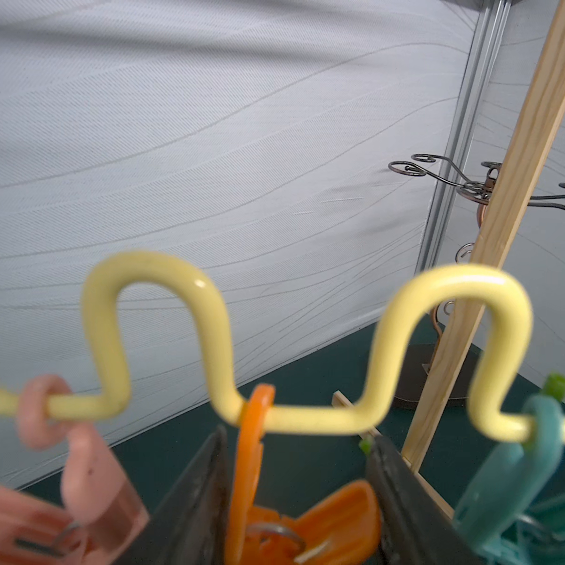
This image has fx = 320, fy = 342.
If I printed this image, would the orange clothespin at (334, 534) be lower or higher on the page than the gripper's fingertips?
lower

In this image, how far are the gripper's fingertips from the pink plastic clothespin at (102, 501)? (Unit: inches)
2.2 inches

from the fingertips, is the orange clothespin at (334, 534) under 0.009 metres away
no

